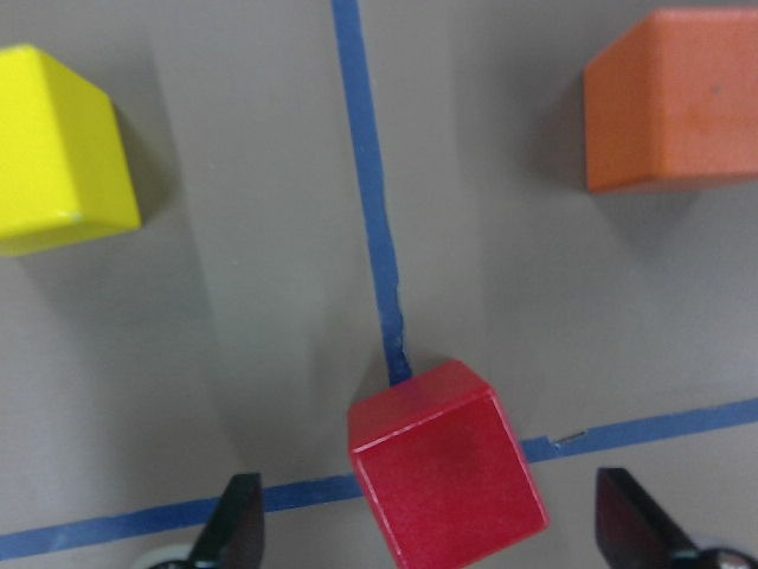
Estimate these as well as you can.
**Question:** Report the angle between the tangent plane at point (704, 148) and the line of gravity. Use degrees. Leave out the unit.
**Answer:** 87

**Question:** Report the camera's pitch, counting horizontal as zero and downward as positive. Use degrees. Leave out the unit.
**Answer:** 84

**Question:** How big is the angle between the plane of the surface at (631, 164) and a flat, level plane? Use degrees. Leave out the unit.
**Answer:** 87

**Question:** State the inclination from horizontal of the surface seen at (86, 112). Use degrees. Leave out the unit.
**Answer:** 80

